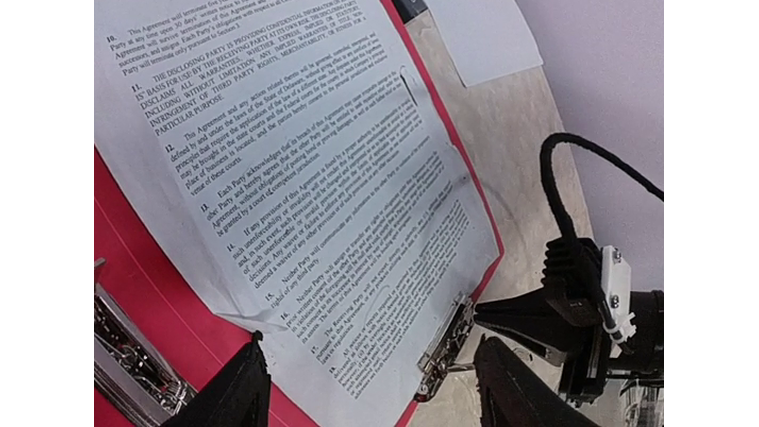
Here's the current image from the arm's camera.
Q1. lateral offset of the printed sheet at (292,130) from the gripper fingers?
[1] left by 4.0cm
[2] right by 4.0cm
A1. 1

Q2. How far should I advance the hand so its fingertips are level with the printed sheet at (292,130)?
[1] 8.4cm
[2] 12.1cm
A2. 2

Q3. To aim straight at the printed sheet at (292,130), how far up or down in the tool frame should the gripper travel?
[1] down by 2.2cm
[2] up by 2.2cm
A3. 2

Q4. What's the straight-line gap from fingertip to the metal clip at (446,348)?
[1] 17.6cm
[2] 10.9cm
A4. 1

